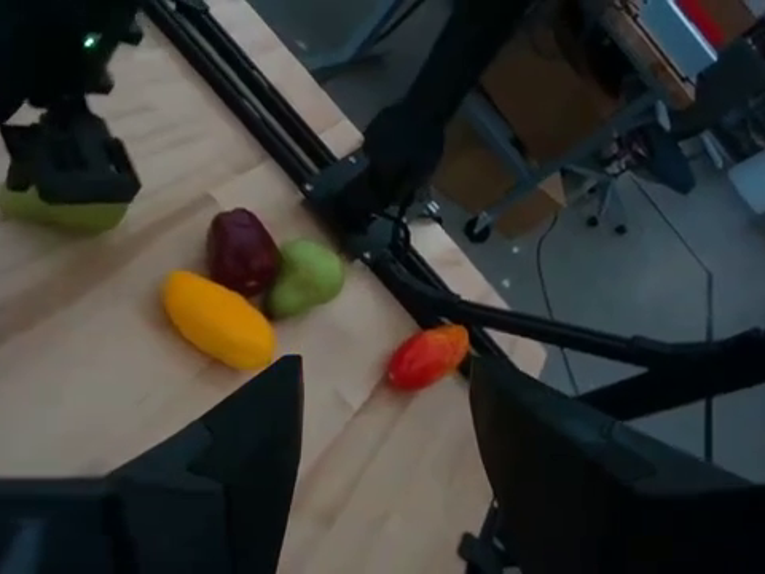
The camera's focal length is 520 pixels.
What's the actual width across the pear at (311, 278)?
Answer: I'd put it at 2.4 inches.
